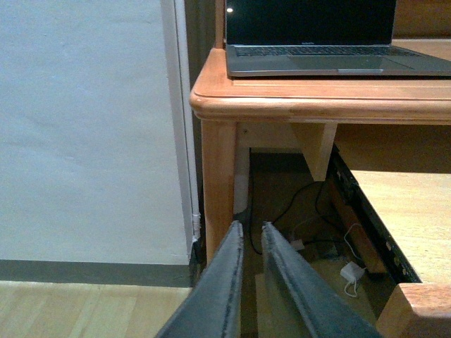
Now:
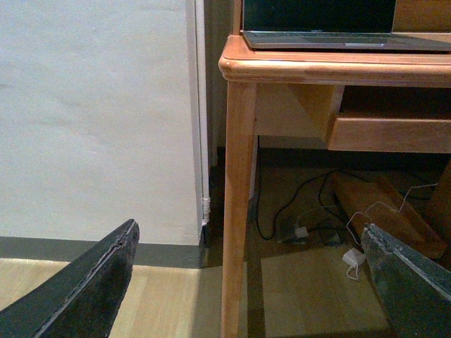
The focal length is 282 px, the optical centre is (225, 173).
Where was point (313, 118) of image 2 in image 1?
[303, 151]
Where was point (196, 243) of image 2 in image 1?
[187, 263]
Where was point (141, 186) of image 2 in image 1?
[125, 206]
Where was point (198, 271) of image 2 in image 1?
[189, 290]
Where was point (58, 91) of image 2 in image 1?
[27, 111]
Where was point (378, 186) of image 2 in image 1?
hidden
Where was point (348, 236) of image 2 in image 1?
[346, 249]
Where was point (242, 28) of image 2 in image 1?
[225, 39]
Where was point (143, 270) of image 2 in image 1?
[131, 290]
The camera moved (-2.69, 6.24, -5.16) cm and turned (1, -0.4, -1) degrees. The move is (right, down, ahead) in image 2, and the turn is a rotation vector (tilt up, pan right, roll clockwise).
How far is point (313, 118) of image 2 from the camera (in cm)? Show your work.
Same point in image 1: (303, 151)
Lens distortion: small
With the camera's turn undone = (303, 151) rotated by (-1, 0.4, 1) degrees = (305, 157)
Parallax in y = 157 - 118 = 39 px
Pixels from centre = 157 - 173 = -16 px
Depth = (focal length · move down - pixels from centre · move ahead) / parallax = (282 · 6.24 - (-16) · (-5.16)) / 39 = (1759.68 - 82.56) / 39 = 1677.12 / 39 = 43.0 cm
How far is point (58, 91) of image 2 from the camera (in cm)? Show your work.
Same point in image 1: (27, 111)
Lens distortion: small
With the camera's turn undone = (27, 111) rotated by (-1, 0.4, 1) degrees = (32, 113)
Parallax in x = 32 - 58 = -26 px
Pixels from centre = 32 - 225 = -193 px
Depth = (focal length · move right - pixels from centre · move ahead) / parallax = (282 · (-2.69) - (-193) · (-5.16)) / (-26) = (-758.58 - 995.88) / (-26) = -1754.46 / (-26) = 67.5 cm
